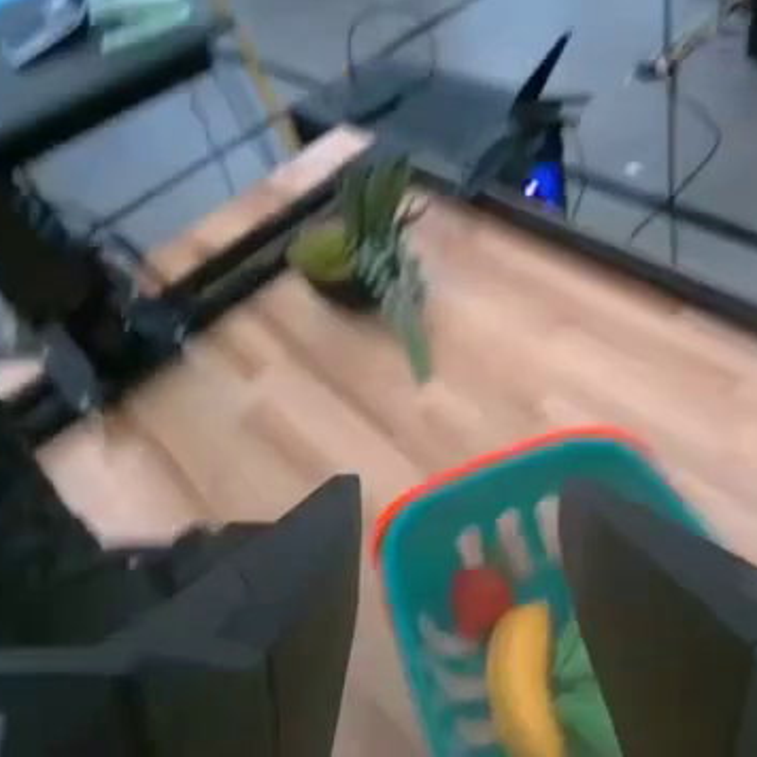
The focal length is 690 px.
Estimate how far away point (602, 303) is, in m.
0.594
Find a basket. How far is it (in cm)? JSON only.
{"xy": [449, 522], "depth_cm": 41.6}
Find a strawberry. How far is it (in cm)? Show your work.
Pixel: (483, 596)
Edge pixels: (481, 568), (481, 638)
Apparent span = 638 - 568 = 70 px
True span: about 4.1 cm
Depth = focal length * true span / apparent span = 690 * 4.1 / 70 = 40.4 cm
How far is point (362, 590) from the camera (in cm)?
47.3
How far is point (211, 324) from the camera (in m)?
0.706
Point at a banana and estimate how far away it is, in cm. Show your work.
Pixel: (526, 724)
Edge pixels: (488, 685), (550, 679)
Apparent span = sqrt((550 - 488)^2 + (685 - 679)^2) = 62 px
True span: about 3.4 cm
Depth = focal length * true span / apparent span = 690 * 3.4 / 62 = 37.8 cm
